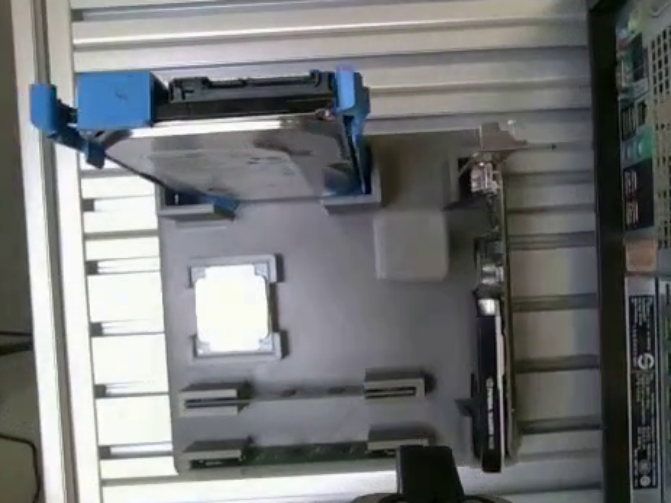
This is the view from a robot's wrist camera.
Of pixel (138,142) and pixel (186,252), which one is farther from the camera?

It's pixel (186,252).

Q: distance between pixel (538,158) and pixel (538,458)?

Straight line: 19.3 centimetres.

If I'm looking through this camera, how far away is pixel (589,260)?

The depth is 35.3 centimetres.

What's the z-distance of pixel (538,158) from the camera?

Roughly 36.0 centimetres.

